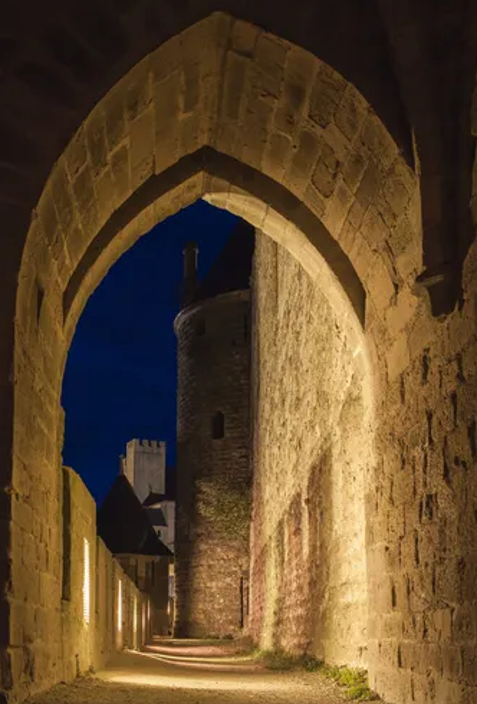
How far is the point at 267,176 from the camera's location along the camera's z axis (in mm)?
6595

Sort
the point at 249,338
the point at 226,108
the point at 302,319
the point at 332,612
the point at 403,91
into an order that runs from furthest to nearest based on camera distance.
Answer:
the point at 249,338, the point at 302,319, the point at 332,612, the point at 226,108, the point at 403,91

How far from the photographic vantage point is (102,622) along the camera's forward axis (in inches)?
376

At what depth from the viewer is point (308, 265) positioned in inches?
281

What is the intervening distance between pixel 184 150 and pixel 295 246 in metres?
1.14

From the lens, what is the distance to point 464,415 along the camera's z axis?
13.6 ft

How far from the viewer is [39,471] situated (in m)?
5.26

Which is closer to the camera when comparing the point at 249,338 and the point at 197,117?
the point at 197,117

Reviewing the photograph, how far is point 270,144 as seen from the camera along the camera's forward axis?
6.10 m

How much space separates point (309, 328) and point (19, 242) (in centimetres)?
541

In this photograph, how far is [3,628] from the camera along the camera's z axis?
421 centimetres

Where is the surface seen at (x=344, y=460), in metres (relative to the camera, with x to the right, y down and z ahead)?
(0.82, 0.84, 7.60)

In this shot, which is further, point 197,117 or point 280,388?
point 280,388

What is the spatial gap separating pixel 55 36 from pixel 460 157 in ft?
6.62

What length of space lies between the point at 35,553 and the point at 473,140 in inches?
116

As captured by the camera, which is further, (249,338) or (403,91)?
(249,338)

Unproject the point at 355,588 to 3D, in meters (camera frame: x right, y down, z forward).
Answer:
(0.85, 1.71, 7.08)

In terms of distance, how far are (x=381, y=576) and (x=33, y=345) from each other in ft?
7.76

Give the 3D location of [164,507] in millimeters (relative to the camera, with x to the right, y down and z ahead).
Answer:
(-4265, 8981, 56023)

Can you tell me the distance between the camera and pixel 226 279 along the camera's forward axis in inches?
944

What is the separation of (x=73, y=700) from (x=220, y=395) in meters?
17.6

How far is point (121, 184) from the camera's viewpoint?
19.9 ft

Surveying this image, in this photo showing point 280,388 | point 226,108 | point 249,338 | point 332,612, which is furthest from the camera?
point 249,338
